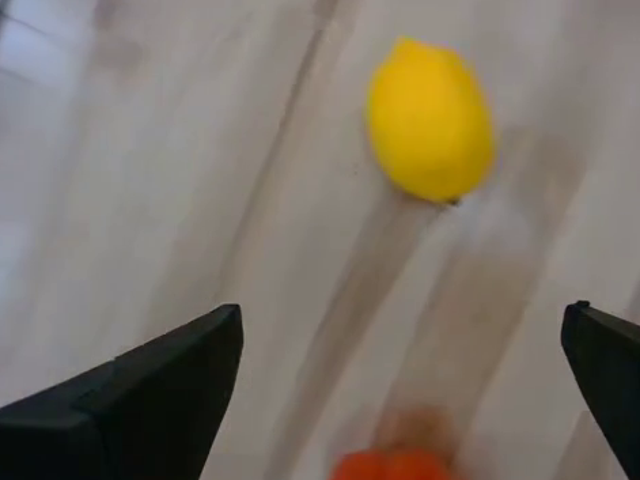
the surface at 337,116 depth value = 21.9 centimetres.
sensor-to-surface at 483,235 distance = 20.5 centimetres.
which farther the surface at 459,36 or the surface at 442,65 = The surface at 459,36.
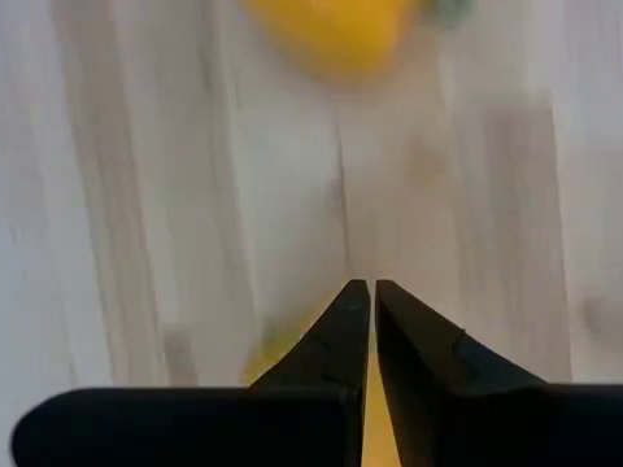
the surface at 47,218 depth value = 20.3 centimetres.
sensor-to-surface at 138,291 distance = 20.0 centimetres.
